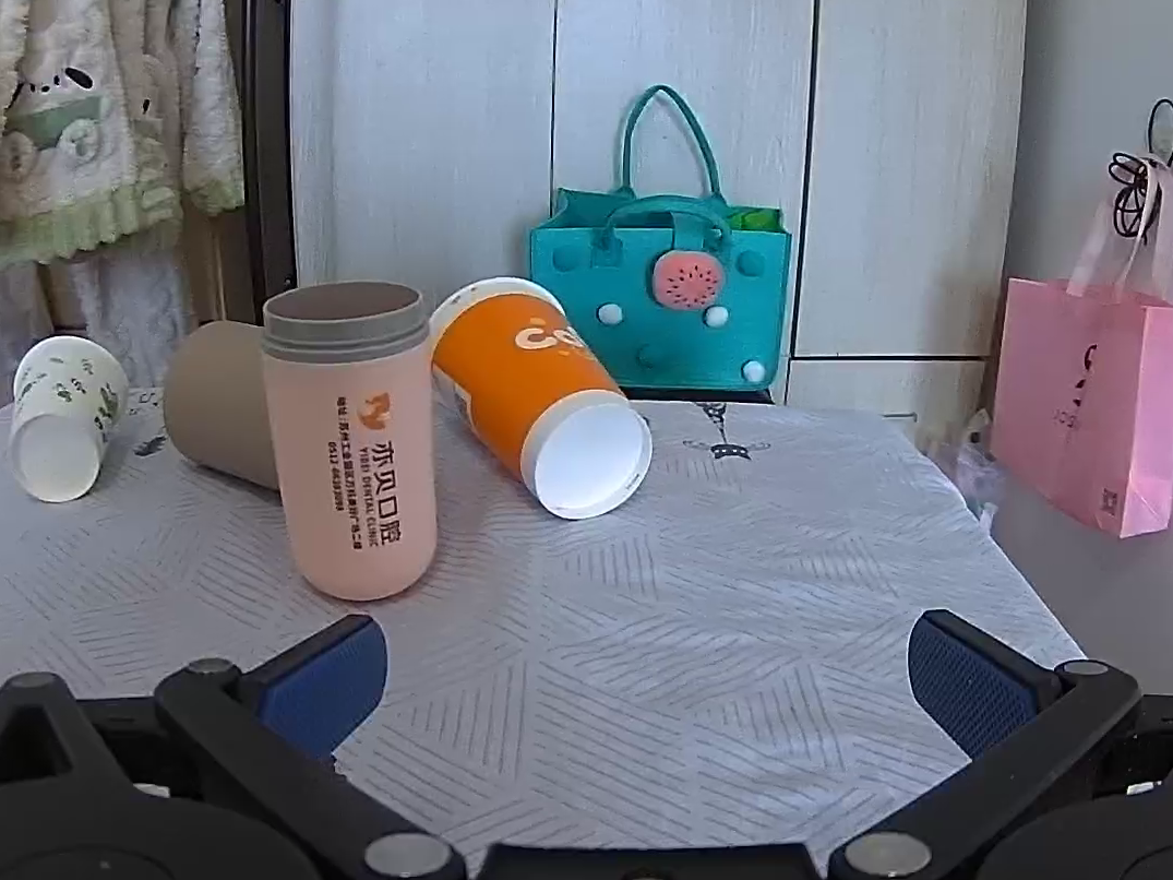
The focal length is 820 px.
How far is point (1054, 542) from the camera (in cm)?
104.3
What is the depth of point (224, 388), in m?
0.347
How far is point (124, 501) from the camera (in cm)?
35.5
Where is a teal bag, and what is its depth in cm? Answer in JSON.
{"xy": [674, 288], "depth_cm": 90.2}
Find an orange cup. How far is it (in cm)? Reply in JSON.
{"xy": [528, 388], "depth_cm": 37.1}
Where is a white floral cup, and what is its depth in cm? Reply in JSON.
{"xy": [68, 388], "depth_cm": 34.9}
